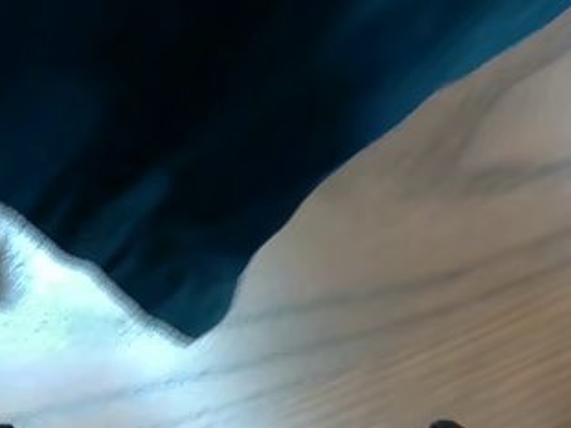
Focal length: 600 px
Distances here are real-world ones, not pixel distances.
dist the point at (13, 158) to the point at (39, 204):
1.0 centimetres
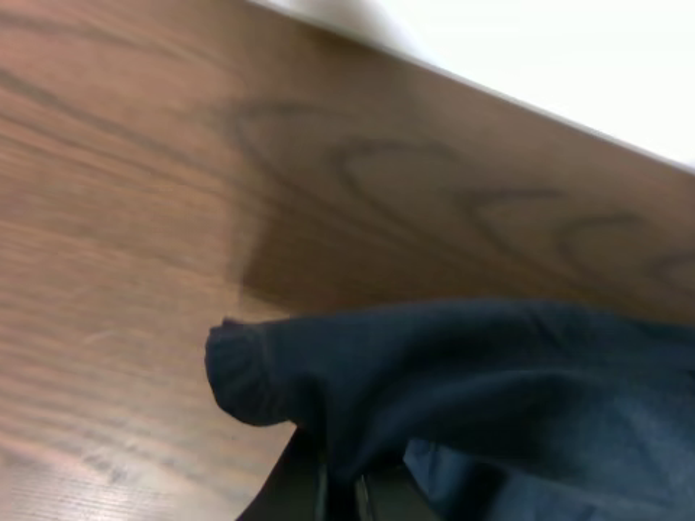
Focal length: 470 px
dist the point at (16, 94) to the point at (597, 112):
43.2 centimetres
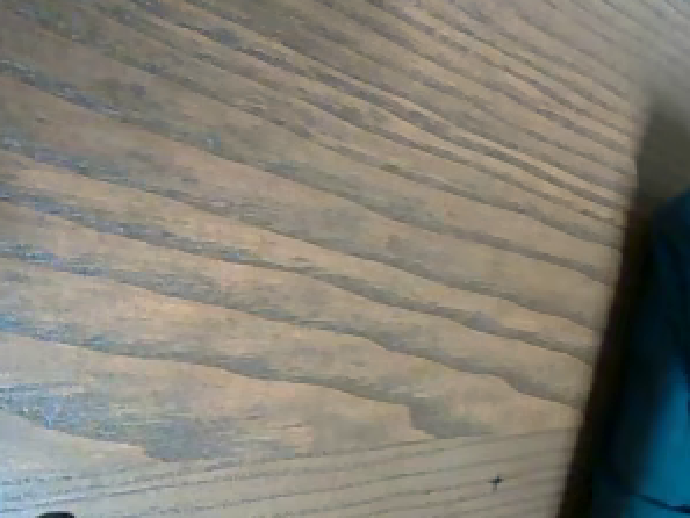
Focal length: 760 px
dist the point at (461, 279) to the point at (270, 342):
6.8 centimetres
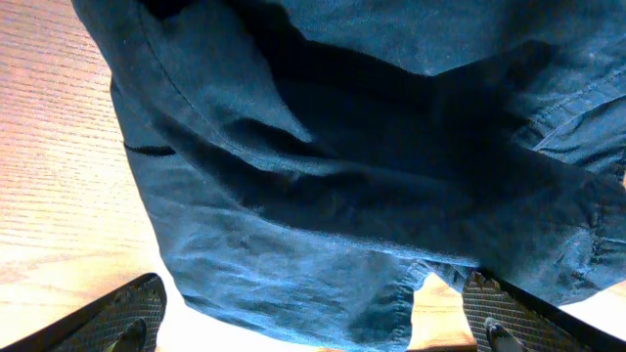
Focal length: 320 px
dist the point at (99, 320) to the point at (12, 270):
25.4 centimetres
